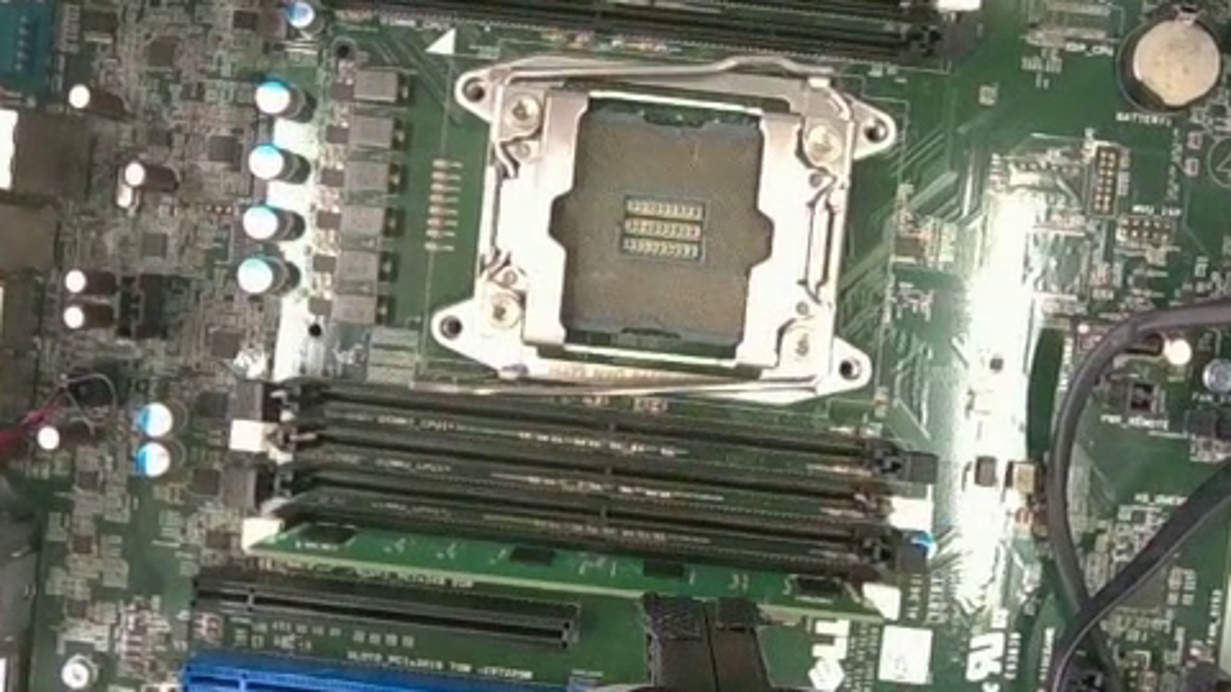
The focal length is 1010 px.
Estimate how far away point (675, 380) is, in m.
0.237
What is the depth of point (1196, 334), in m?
0.234
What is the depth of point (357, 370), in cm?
24.0
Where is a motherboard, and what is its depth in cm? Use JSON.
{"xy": [575, 224], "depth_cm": 23.5}
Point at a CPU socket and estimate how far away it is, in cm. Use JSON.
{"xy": [660, 237], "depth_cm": 23.5}
